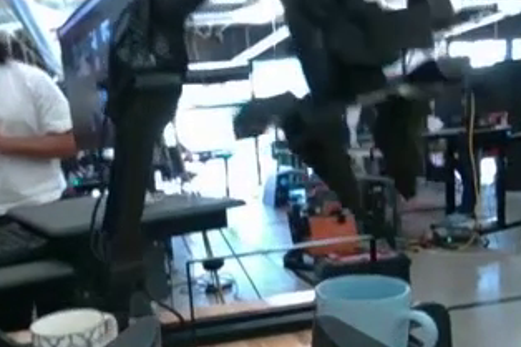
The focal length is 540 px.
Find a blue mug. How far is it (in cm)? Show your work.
Location: (374, 317)
Edges: (324, 281), (438, 334)
Span in the image = sqrt((438 - 324)^2 + (334 - 281)^2) = 126 px
Real span: about 12.0 cm
Depth = focal length * real span / span in the image = 540 * 12.0 / 126 = 51.4 cm
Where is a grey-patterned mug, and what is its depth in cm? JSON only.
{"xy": [72, 332], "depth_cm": 57.7}
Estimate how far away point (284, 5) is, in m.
0.398
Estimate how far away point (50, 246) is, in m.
1.143
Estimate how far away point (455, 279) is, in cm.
359.4
